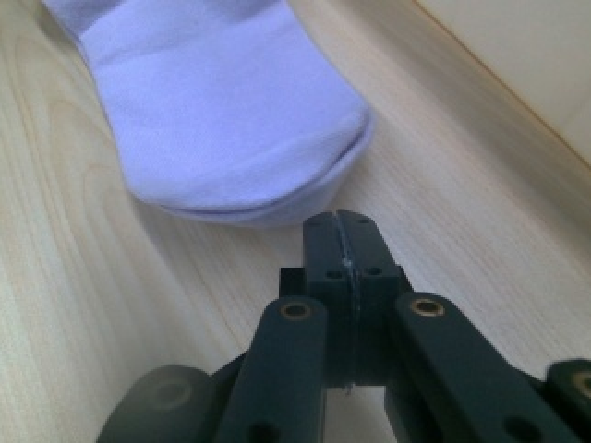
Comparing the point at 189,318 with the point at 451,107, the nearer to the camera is the point at 189,318.
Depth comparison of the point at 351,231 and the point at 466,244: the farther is the point at 466,244.
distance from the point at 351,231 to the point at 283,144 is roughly 3.8 cm
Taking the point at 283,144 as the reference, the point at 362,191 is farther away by 2.3 cm.
